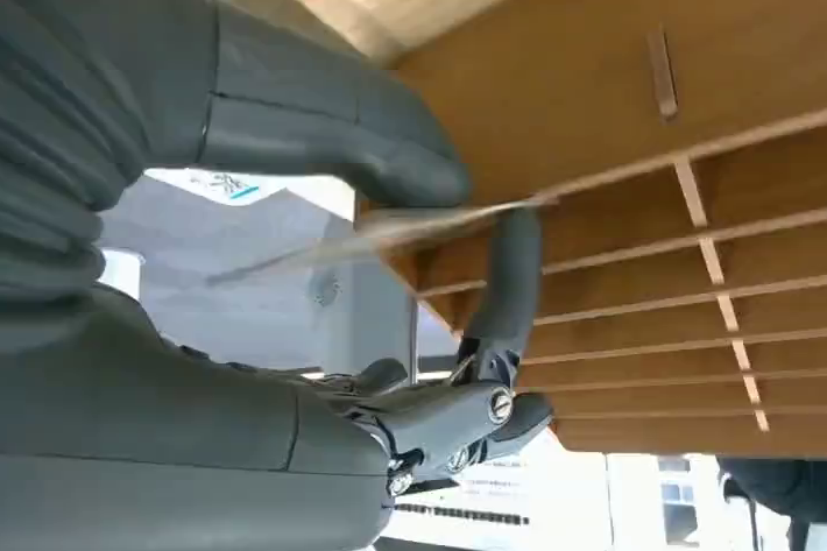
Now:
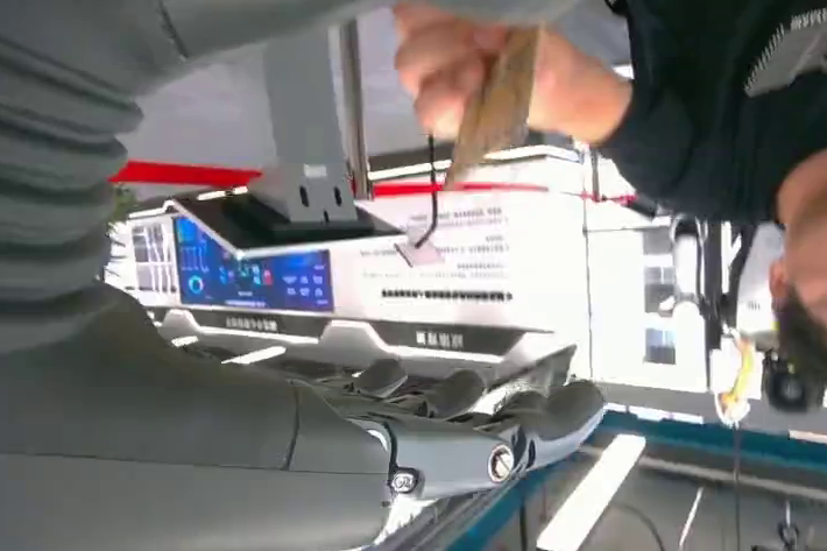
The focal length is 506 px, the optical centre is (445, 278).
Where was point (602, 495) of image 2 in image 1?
out of view
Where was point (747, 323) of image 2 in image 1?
out of view
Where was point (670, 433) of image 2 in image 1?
out of view
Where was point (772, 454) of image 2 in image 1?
out of view
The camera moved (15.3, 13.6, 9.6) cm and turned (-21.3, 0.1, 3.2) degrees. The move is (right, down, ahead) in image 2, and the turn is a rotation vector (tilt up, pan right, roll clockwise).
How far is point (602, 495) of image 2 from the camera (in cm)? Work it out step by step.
Match in image 1: out of view, so can't triangulate
Depth ≈ 244.1 cm
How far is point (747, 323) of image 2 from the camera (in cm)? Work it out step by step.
Match in image 1: out of view, so can't triangulate
Depth ≈ 142.8 cm
